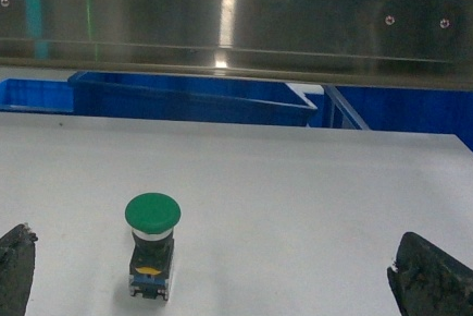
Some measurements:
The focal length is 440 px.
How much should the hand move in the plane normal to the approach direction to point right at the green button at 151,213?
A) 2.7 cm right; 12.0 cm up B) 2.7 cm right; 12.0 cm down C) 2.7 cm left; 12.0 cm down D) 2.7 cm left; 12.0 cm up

C

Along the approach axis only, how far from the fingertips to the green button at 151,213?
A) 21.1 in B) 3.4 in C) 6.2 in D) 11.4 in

C

